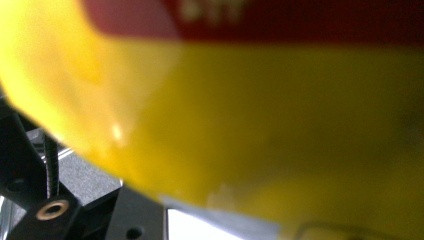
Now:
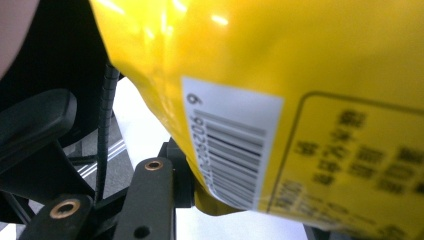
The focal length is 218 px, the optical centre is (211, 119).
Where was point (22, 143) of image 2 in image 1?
out of view
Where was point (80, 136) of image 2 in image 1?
hidden
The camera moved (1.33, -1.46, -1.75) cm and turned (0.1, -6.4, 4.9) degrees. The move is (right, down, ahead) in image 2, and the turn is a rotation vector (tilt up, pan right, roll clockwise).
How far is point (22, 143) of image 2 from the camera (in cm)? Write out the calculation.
Same point in image 1: out of view, so can't triangulate
Depth ~ 19.9 cm
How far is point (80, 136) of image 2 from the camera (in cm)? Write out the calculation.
Same point in image 1: hidden, so can't triangulate
Depth ~ 131.8 cm
